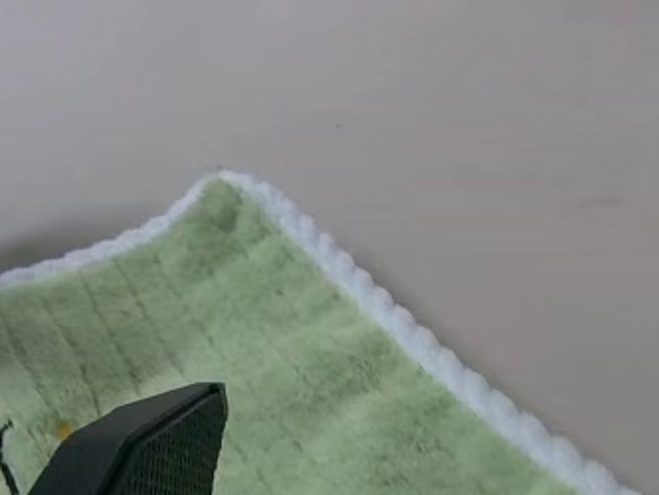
Question: Find the depth of pixel (250, 418).
Answer: Close to 20cm.

Question: Work out how far pixel (525, 20) is from the camera's viewpoint.
Answer: Roughly 37cm.

Question: Between pixel (499, 317) and pixel (402, 107), which is at greater depth?
Answer: Probably pixel (402, 107).

Question: Estimate how far from the lens pixel (576, 412) is.
Answer: The depth is 18cm.

Question: Quick one: pixel (551, 286) or pixel (103, 212), which is farther out from the camera?
Answer: Pixel (103, 212), it's more distant.

